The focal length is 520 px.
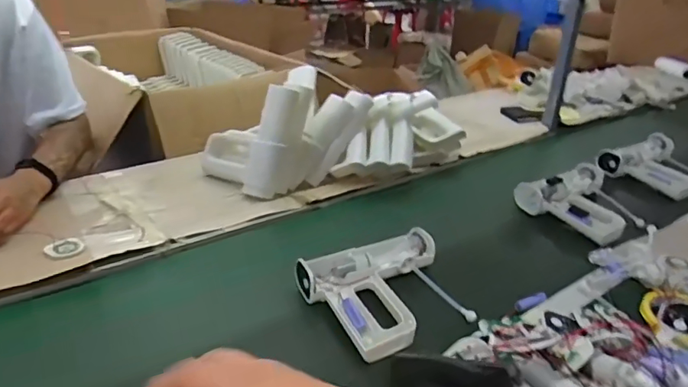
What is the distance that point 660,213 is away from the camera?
1.10m

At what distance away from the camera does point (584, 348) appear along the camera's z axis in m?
0.50

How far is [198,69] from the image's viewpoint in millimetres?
1669

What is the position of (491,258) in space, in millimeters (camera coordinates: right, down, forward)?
(243, 107, 854)

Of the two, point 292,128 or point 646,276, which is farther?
point 292,128

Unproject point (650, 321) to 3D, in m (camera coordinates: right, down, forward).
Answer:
(0.401, 0.168, 0.682)

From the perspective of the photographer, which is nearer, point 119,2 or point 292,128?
point 292,128

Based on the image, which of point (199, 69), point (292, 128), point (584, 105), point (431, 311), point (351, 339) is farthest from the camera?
point (584, 105)

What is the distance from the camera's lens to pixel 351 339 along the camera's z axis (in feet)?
2.07

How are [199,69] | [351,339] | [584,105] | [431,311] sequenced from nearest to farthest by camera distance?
[351,339], [431,311], [199,69], [584,105]

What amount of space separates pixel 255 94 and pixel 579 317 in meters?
0.83

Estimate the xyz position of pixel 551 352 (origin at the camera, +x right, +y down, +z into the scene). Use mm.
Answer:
(203, 156, 509)

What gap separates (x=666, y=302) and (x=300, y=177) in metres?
0.64

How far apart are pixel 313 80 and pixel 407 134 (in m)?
0.23

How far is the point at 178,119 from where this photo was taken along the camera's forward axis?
1.16 meters

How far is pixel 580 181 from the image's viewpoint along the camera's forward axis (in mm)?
1084

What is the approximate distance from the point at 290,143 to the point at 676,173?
865 millimetres

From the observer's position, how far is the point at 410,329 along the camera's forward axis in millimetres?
645

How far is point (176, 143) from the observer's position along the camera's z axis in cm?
115.8

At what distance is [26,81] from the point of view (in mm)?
998

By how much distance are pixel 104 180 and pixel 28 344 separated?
0.46 meters

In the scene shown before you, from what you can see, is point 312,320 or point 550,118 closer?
point 312,320

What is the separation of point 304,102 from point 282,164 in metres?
0.12
